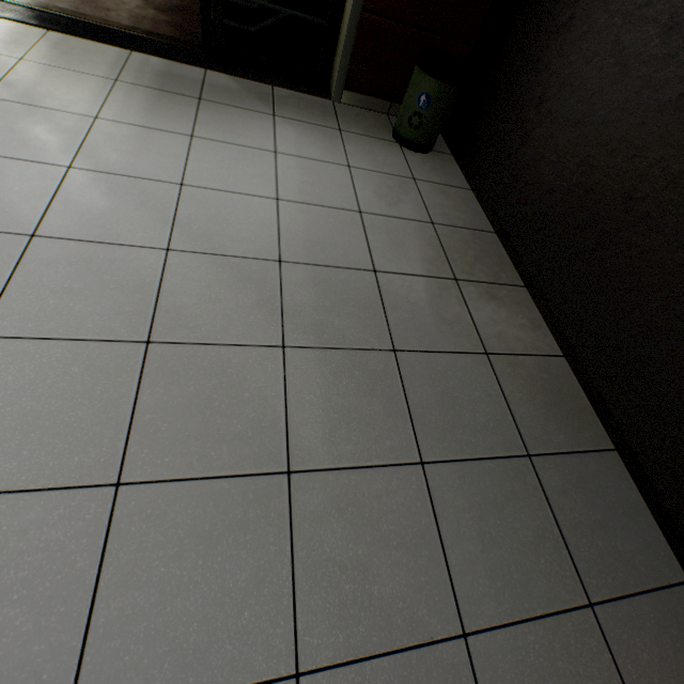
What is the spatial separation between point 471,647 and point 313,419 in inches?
32.5

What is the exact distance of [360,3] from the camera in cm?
240

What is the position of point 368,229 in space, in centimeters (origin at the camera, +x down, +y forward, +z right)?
(-67, 202, 15)

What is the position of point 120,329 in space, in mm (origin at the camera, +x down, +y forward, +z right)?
(-46, 1272, -825)

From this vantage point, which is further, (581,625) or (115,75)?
(115,75)

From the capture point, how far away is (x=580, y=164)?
74.8 inches

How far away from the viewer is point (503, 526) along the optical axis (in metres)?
1.24

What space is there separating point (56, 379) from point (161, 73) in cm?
242

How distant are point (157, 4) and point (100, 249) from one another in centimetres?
310

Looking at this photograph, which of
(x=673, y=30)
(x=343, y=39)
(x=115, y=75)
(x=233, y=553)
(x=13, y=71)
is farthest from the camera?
(x=343, y=39)

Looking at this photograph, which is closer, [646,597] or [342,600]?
[342,600]

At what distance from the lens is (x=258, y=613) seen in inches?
36.4

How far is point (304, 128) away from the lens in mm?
2498

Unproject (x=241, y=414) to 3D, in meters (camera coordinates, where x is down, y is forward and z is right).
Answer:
(0.26, 1.21, -0.36)

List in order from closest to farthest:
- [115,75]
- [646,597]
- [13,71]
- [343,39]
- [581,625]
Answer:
[581,625]
[646,597]
[13,71]
[115,75]
[343,39]

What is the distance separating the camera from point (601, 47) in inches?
71.4

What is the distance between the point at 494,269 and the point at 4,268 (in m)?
2.38

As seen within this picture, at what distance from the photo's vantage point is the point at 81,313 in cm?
127

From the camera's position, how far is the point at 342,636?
0.94 m

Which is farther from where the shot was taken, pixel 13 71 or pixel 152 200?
pixel 13 71

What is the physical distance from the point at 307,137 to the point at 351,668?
2.80 meters

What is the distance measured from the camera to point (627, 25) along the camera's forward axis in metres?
1.69

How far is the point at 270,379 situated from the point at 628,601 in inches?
59.0
